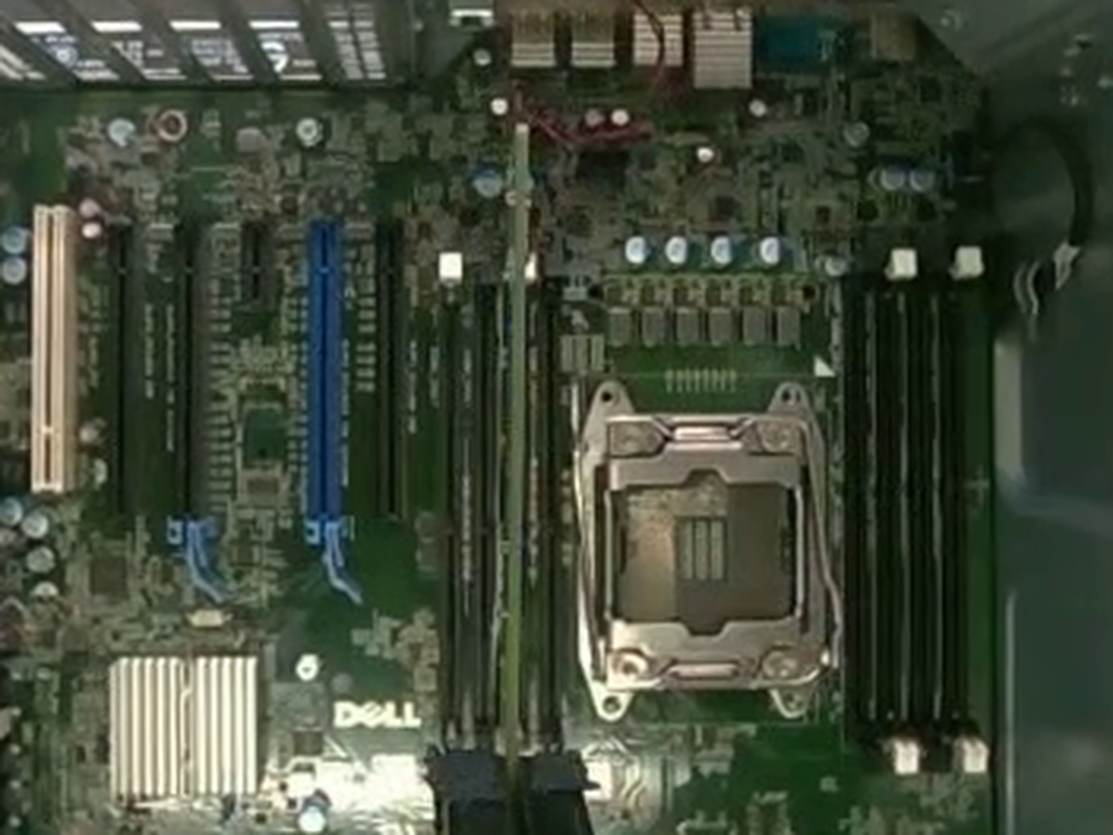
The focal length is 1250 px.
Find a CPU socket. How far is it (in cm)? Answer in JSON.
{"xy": [706, 580], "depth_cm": 38.3}
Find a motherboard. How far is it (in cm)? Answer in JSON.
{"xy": [346, 305], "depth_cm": 38.7}
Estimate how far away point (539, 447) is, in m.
0.384
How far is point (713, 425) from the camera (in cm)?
38.2
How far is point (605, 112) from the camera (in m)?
0.389
